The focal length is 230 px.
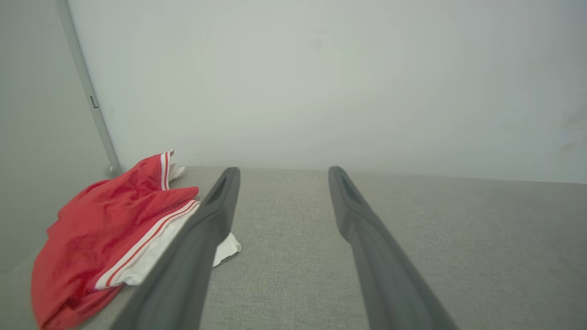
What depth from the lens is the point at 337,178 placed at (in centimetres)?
9.3

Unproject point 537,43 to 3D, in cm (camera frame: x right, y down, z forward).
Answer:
(60.9, -28.5, 51.6)

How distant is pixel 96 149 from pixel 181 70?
363 millimetres

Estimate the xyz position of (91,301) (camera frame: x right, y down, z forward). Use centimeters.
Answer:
(-19.4, 13.9, 20.3)

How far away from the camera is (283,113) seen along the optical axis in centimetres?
63.8

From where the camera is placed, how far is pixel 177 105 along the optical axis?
64.7 centimetres

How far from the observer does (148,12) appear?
0.55 meters

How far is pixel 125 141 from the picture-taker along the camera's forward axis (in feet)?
2.34

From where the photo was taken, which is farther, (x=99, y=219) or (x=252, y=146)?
(x=252, y=146)

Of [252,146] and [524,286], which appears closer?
[524,286]

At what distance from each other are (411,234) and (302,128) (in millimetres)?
422

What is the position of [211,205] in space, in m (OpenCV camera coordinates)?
(-0.030, 0.017, 0.082)

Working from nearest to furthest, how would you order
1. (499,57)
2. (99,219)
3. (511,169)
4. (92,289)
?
(92,289), (99,219), (499,57), (511,169)

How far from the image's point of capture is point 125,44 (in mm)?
581

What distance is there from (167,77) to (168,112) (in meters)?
0.10

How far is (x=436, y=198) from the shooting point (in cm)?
37.4

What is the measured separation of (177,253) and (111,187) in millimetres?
327

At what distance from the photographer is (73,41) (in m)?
0.56

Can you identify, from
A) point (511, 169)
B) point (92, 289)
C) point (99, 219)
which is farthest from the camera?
point (511, 169)

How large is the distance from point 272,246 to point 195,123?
0.52 metres

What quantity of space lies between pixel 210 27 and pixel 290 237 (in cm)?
54.3

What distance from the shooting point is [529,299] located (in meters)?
0.21
